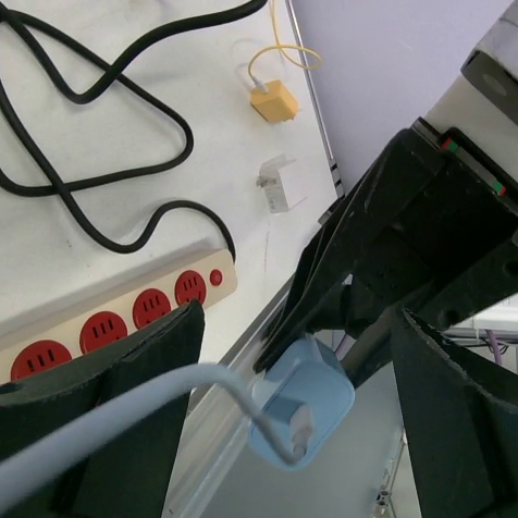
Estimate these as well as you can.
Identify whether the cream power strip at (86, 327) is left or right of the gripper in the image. left
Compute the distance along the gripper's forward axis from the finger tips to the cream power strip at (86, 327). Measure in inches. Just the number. 2.6
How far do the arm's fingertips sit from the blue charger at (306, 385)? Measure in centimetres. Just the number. 3.2
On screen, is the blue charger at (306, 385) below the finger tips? yes
